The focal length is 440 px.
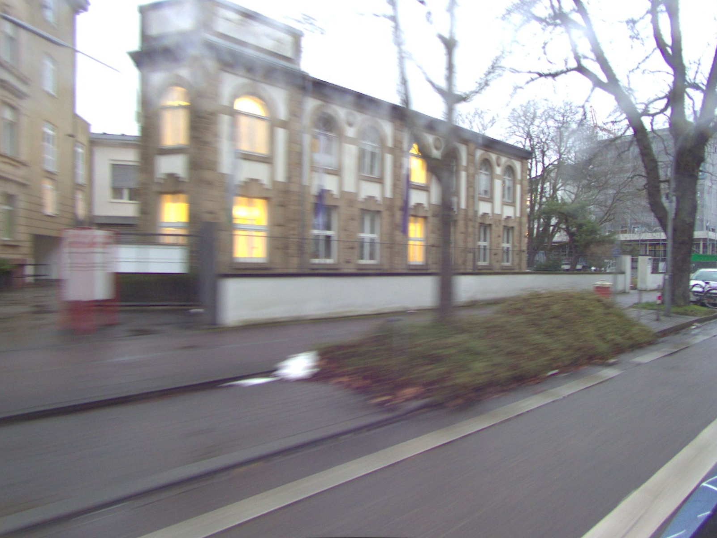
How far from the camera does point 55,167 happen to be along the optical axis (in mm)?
24186

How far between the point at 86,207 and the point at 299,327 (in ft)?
85.0

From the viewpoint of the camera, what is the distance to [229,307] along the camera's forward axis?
344 inches

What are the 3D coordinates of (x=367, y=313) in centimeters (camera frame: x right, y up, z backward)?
(22, -105, -1105)

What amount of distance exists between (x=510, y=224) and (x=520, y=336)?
20.5 metres

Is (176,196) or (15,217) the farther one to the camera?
(15,217)

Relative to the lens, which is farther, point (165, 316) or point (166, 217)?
point (166, 217)

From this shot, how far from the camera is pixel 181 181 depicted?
14637 mm

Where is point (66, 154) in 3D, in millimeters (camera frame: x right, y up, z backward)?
(-16830, 6326, -25587)

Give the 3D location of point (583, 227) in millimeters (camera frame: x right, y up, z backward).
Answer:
(15063, 2701, -29682)

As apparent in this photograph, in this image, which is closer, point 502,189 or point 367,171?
point 367,171

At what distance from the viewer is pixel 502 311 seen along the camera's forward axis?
8.62 metres

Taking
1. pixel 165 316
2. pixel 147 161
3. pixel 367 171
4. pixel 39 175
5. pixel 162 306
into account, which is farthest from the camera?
pixel 39 175

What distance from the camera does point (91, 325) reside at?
7719 millimetres

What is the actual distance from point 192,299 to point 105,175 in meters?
23.1

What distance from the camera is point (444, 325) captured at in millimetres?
6724

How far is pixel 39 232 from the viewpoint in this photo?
2257 cm

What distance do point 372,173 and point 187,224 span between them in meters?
8.26

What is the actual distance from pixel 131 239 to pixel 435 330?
812cm

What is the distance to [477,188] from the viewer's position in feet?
78.4

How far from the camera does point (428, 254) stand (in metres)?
21.6

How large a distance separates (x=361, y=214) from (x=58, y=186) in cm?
1767

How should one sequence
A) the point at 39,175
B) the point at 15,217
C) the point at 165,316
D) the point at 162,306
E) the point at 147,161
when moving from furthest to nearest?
the point at 39,175 → the point at 15,217 → the point at 147,161 → the point at 162,306 → the point at 165,316
